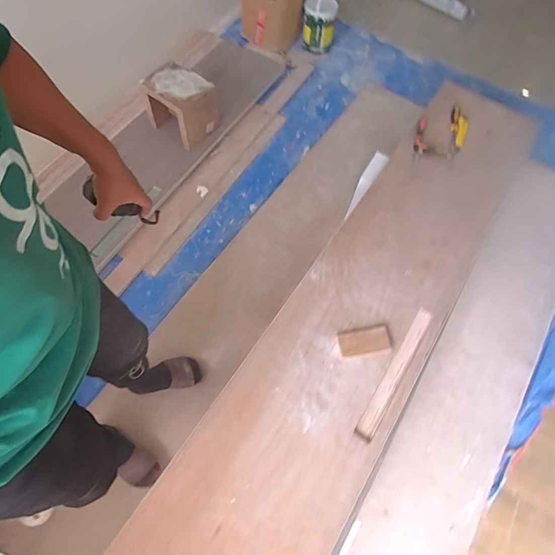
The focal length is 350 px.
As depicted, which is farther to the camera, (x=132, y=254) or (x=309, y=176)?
(x=309, y=176)

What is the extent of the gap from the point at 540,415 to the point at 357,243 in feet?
2.941

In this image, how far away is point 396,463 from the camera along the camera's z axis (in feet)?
3.753

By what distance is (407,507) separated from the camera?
42.45 inches

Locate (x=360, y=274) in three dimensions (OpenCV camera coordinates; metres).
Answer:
(0.247, -0.008, 1.056)

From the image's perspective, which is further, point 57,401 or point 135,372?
point 135,372

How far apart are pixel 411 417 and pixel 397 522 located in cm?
30.8

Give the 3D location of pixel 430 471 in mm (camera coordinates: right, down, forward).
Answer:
(484, 611, 1118)

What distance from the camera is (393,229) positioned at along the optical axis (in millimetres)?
1145

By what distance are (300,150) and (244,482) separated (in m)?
1.404

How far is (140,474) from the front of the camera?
1.065m

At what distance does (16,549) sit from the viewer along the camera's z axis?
38.02 inches

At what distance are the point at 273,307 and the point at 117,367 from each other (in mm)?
619

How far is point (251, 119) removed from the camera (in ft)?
5.748

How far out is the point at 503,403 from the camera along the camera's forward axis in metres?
1.224

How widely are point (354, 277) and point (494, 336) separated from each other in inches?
26.45

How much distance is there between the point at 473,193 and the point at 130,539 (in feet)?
4.406

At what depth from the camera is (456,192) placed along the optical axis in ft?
3.925

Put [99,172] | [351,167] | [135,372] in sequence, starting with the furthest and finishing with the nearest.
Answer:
[351,167] > [135,372] > [99,172]

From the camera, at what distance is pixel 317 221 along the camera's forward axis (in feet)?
4.909

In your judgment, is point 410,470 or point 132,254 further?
point 132,254

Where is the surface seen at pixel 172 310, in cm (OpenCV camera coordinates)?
(-38.8, 12.2, 131.0)

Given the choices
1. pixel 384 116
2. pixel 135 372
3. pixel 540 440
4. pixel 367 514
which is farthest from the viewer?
pixel 384 116
